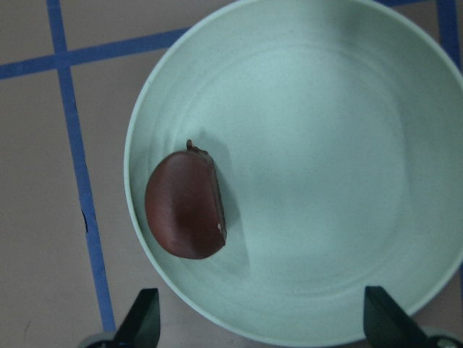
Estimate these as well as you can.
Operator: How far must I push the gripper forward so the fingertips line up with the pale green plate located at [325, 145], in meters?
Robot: approximately 0.047 m
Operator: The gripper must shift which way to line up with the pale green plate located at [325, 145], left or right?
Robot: right
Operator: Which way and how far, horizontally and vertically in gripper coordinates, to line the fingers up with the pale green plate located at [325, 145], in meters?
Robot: 0.043 m to the right, 0.071 m up
